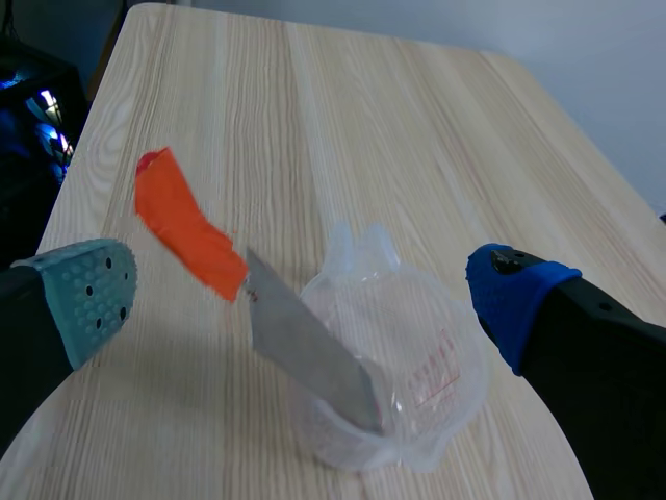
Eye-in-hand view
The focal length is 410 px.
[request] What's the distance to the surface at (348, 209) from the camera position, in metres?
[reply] I'd estimate 0.356 m.
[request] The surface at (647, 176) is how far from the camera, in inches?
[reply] Roughly 27.1 in from the viewpoint.
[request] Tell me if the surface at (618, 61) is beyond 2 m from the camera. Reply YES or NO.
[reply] NO
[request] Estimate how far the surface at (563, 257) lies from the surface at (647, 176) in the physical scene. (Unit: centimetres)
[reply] Around 46.9 cm, point to point.
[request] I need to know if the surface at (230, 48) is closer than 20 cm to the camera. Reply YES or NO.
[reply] NO
